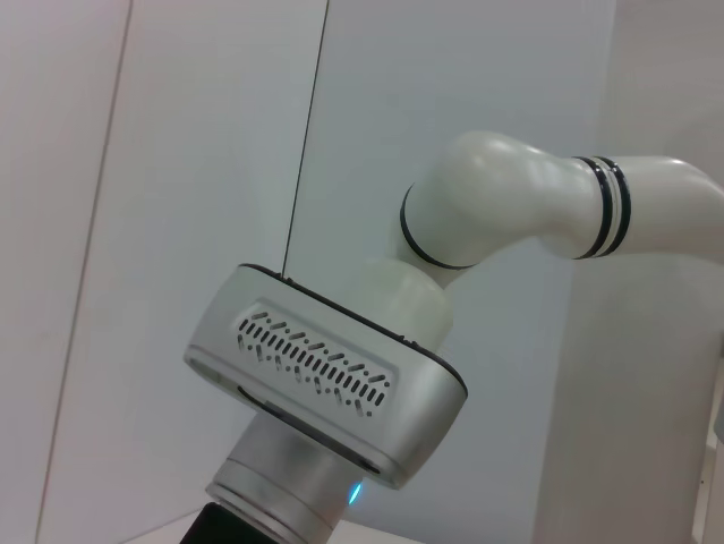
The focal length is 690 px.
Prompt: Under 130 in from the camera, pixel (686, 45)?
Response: yes

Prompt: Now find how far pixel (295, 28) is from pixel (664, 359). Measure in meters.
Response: It comes to 1.047 m.

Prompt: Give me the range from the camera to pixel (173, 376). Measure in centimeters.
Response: I'd say 74.2 cm.

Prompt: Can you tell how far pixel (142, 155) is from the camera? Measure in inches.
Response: 25.1 in, roughly.

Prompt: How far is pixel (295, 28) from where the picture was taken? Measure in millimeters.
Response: Its depth is about 886 mm.

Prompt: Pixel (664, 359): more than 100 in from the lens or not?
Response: no

